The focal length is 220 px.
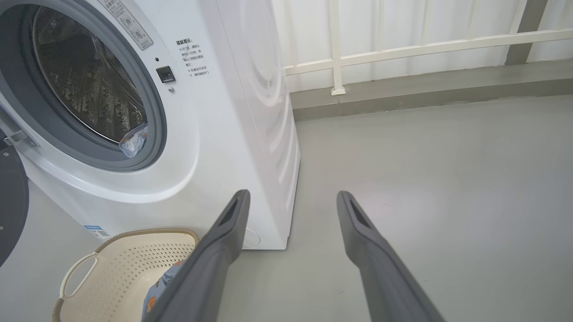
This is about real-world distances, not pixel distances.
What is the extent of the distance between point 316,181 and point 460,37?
3.048ft

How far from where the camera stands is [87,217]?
549 mm

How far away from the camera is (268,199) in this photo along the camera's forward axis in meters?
0.424

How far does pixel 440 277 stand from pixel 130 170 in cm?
65.7

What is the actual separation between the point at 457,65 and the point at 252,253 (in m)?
1.258

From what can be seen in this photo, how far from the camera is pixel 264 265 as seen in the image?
0.515m

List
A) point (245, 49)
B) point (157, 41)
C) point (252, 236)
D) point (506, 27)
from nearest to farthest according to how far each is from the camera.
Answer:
1. point (157, 41)
2. point (245, 49)
3. point (252, 236)
4. point (506, 27)

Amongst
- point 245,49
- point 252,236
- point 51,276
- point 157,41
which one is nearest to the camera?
point 157,41

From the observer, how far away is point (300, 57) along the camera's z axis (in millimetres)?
1029

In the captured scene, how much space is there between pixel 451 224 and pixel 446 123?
0.492 m

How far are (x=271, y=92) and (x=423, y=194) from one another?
0.480m

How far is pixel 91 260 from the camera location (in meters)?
0.487

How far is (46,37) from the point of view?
1.312 ft

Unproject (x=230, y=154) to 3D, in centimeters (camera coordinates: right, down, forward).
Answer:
(-9.1, -0.8, 36.1)

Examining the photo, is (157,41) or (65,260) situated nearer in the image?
(157,41)

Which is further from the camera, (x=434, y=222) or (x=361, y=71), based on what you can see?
(x=361, y=71)

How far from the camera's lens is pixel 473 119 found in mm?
808

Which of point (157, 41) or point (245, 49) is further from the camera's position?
point (245, 49)

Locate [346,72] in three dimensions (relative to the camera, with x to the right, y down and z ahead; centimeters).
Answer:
(30.8, -44.5, 110.6)

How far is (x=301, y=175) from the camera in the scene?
75.5cm

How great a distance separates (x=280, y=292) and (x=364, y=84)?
1040mm

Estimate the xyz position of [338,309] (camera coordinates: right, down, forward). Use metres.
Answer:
(0.099, 0.286, 0.408)

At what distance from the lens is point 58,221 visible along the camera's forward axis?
819 mm
